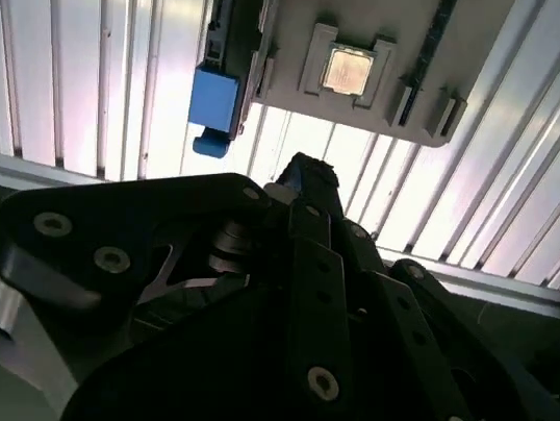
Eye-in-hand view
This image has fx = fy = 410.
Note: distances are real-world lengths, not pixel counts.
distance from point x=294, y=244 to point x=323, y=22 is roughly 258 mm
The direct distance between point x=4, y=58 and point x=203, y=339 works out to 380 mm.
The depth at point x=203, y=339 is 73 mm.
